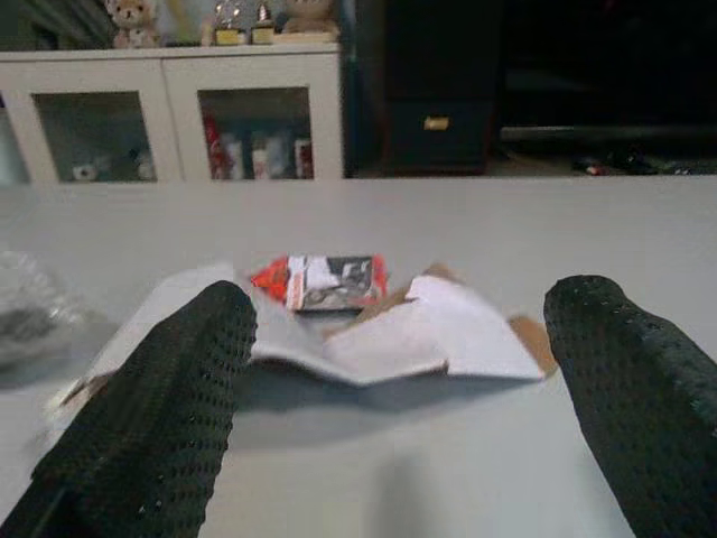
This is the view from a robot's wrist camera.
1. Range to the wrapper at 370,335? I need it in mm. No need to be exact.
Approx. 234 mm.
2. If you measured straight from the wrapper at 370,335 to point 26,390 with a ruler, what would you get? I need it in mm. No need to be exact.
Approx. 172 mm.
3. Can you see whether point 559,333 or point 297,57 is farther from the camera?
Point 297,57.
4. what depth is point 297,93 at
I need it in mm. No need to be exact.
Approx. 945 mm.
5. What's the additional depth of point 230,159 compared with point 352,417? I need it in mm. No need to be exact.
Approx. 856 mm.
